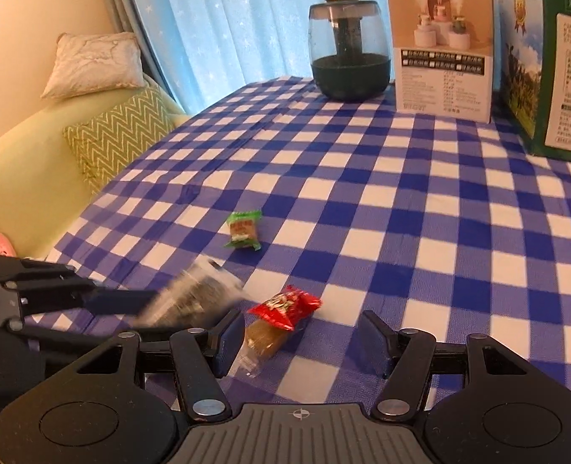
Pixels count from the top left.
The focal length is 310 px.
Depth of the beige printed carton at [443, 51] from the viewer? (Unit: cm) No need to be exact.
31 cm
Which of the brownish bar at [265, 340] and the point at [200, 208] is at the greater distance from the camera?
the point at [200, 208]
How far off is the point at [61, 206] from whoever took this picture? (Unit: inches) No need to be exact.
40 in
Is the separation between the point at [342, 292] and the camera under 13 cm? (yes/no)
no
